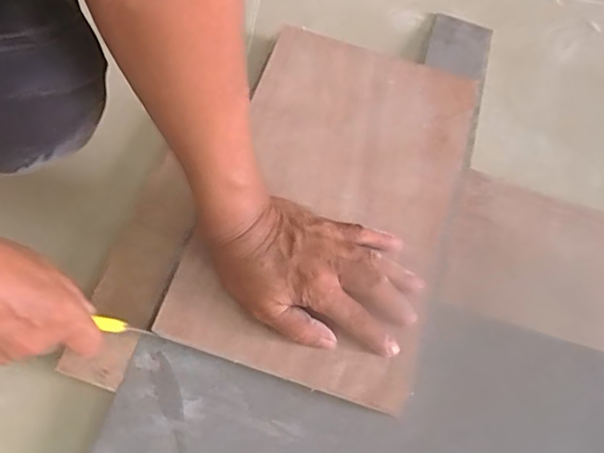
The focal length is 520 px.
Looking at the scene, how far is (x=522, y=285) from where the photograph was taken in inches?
17.74

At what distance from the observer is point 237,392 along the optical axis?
1.328 feet

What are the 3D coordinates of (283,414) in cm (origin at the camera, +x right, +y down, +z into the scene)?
(-1.4, 14.5, 40.0)

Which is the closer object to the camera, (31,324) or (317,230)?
(31,324)

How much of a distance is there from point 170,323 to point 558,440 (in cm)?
31.5

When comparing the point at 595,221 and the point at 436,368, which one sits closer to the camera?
the point at 436,368

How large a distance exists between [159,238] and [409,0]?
39.7cm

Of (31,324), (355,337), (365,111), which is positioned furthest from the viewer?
(365,111)

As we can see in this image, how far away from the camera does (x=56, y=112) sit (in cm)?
30.6

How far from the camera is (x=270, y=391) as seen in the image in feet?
1.329

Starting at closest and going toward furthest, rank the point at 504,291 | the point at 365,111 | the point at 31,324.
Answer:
the point at 31,324, the point at 504,291, the point at 365,111

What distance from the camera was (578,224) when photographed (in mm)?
477

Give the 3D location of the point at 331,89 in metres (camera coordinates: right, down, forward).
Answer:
(0.029, -0.135, 0.509)

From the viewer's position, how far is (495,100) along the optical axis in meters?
0.569

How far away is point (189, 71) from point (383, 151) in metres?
0.246

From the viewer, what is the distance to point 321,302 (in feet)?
1.266

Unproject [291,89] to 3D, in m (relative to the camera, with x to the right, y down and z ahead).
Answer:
(-0.010, -0.132, 0.499)

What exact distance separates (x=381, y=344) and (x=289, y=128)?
0.214 metres

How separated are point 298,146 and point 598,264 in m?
0.293

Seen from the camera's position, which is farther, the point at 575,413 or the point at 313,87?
the point at 313,87

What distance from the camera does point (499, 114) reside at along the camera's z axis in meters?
0.562

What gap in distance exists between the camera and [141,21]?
25.3 cm

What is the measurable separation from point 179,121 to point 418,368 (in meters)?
0.258
